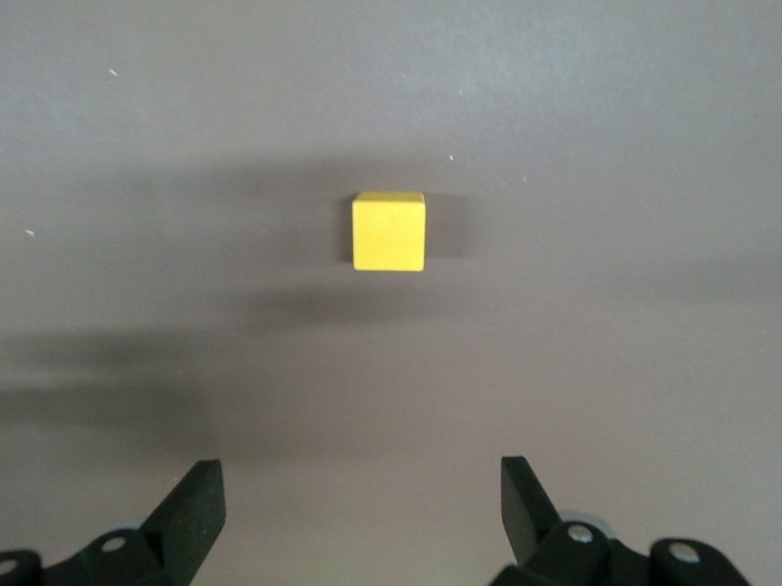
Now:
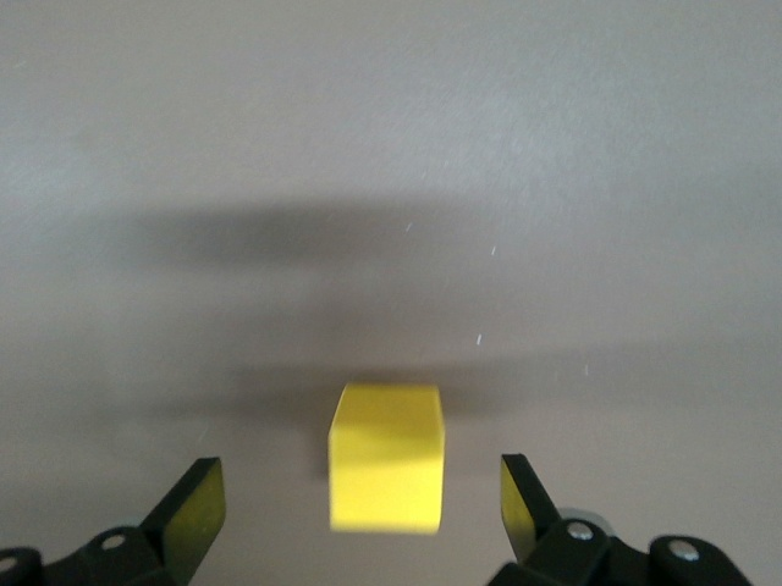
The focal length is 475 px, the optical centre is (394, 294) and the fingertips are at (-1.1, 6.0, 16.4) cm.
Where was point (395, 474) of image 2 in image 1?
[394, 229]
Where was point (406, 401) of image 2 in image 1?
[401, 197]
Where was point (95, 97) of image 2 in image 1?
out of view
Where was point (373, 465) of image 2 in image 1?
[381, 225]
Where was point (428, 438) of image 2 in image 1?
[414, 202]
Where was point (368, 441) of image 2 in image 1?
[377, 214]
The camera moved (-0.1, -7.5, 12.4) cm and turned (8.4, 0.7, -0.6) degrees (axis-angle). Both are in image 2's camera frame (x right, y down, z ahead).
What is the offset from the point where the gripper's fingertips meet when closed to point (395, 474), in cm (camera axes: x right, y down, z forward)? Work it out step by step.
Same point in image 1: (394, 229)
Lens distortion: small
Corrected for the turn = (394, 229) rotated by (-8.4, -0.7, 0.6) degrees = (389, 299)
Parallax in y = 299 - 474 = -175 px
Pixels from centre = 299 - 294 = 5 px
Depth = (focal length * move down - pixels from centre * move ahead) / parallax = (475 * (-7.5) - 5 * 12.4) / (-175) = (-3562.5 - 62) / (-175) = -3624.5 / (-175) = 20.7 cm
Right of the camera = (x - centre x) * depth / focal length = (395 - 394) * 20.7 / 475 = 0.0 cm
Down from the camera = (y - centre y) * depth / focal length = (474 - 294) * 20.7 / 475 = 7.8 cm
Offset = (right, down, depth) - fingertips = (0.0, 7.8, 20.7) - (-1.1, 6.0, 16.4) = (1.1, 1.8, 4.3) cm
If I closed now, would that point be between the fingertips? no
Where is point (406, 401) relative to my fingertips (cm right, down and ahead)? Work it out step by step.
Same point in image 1: (401, 197)
Lens distortion: small
Corrected for the turn = (401, 197) rotated by (-8.4, -0.7, 0.6) degrees = (396, 268)
Parallax in y = 268 - 401 = -133 px
Pixels from centre = 268 - 294 = -26 px
Depth = (focal length * move down - pixels from centre * move ahead) / parallax = (475 * (-7.5) - (-26) * 12.4) / (-133) = (-3562.5 - (-322.4)) / (-133) = -3240.1 / (-133) = 24.4 cm
Right of the camera = (x - centre x) * depth / focal length = (406 - 394) * 24.4 / 475 = 0.6 cm
Down from the camera = (y - centre y) * depth / focal length = (401 - 294) * 24.4 / 475 = 5.5 cm
Offset = (right, down, depth) - fingertips = (0.6, 5.5, 24.4) - (-1.1, 6.0, 16.4) = (1.7, -0.5, 8.0) cm
If I closed now, would that point be between the fingertips? no
